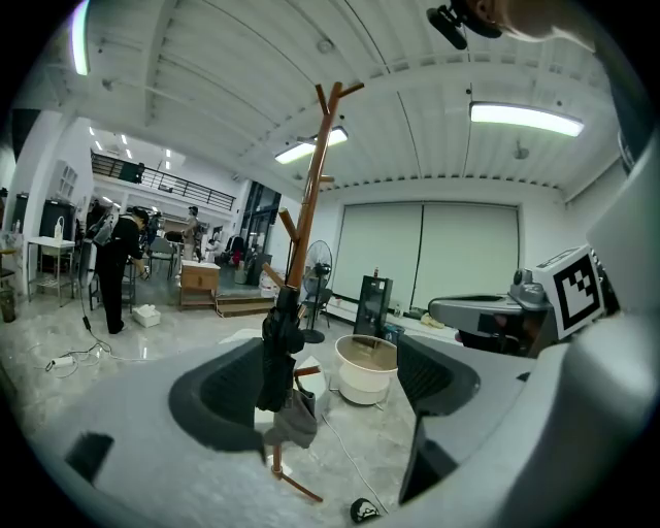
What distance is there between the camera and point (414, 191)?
8.379 feet

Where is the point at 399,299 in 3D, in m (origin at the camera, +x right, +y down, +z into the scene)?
(1.339, 0.724, 2.807)

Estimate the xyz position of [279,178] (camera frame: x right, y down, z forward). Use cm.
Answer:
(-117.9, -196.6, 332.5)

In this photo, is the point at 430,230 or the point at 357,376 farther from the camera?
the point at 430,230

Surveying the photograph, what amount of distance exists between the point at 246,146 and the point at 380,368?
3.850 meters

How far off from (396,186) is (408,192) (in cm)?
28.6

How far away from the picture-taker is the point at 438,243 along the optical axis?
250.7 centimetres

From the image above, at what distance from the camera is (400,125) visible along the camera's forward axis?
1450 mm

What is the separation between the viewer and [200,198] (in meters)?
5.005

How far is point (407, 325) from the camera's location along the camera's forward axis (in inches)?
95.75

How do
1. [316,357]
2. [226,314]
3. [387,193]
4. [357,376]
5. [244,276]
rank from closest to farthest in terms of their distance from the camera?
[357,376] < [316,357] < [226,314] < [387,193] < [244,276]

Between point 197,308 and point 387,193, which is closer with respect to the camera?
point 197,308

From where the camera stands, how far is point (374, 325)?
2239mm

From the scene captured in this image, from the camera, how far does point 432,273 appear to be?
2.526 m

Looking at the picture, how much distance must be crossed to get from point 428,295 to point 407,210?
5.541 feet

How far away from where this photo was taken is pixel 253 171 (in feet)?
9.342

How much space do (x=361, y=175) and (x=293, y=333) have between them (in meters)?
3.206

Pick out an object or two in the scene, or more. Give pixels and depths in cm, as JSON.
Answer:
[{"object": "umbrella", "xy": [276, 351], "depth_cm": 26.8}]
